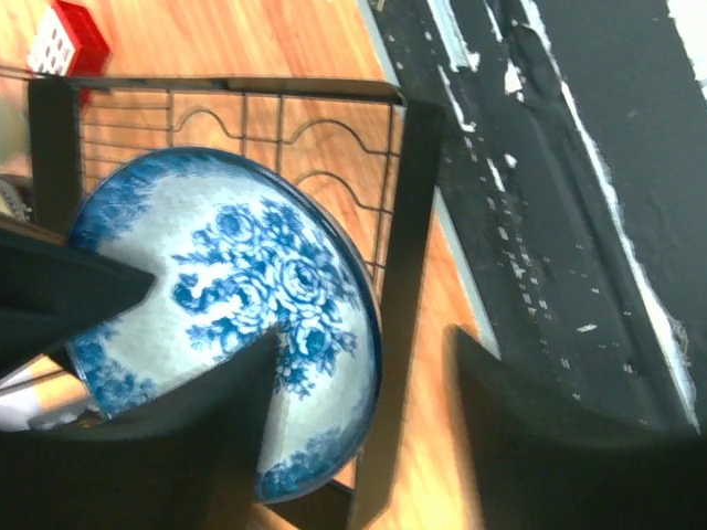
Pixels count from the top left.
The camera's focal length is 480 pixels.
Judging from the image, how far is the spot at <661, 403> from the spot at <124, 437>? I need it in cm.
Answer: 27.6 cm.
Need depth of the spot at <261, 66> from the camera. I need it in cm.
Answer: 37.3 cm.
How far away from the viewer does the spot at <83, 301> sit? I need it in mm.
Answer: 165 mm.
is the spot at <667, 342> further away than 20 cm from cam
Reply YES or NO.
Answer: YES.
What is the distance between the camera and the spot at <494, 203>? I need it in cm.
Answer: 28.6 cm.
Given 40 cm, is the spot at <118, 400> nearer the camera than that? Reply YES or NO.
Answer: YES.
